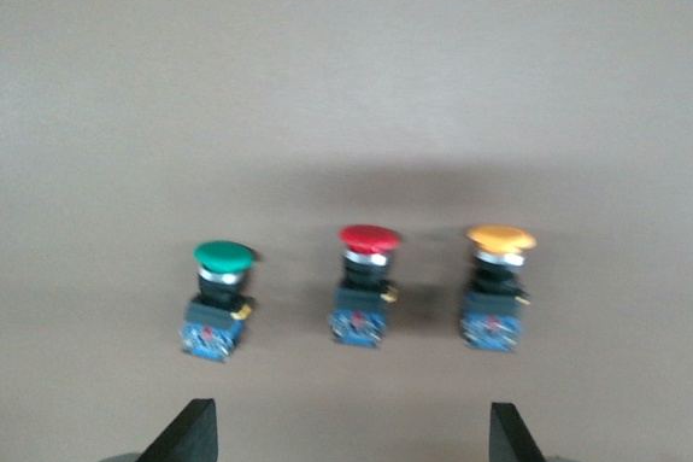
Relative to the gripper, how far over to the left or right is the green-capped button near x=223, y=257?
9.7cm to the left.
What is the depth value of the red-capped button near x=365, y=239?
30.0cm.
Along the approach vector, what's the offset from the TCP to the green-capped button near x=223, y=257?
15.0cm.
